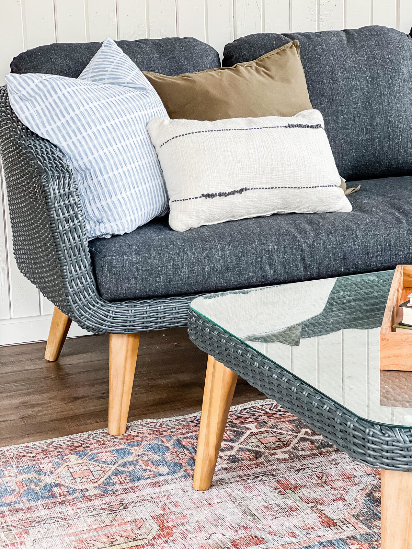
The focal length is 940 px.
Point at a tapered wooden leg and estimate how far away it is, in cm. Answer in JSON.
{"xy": [213, 420], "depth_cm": 202.5}
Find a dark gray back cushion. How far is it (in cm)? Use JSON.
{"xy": [137, 50], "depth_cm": 275.9}
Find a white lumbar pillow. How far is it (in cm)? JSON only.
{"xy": [246, 167], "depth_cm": 239.9}
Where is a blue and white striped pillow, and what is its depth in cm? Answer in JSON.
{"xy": [100, 136], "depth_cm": 231.4}
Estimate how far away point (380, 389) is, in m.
1.64
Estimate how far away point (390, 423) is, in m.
1.57
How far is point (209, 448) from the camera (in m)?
2.04
